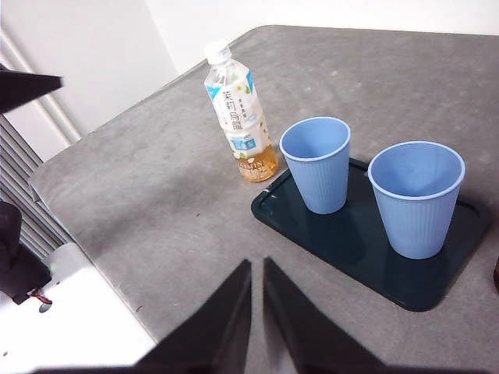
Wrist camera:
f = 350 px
[INFO] width across the bottle: 59 mm
[INFO] the bottle z distance from camera: 428 mm
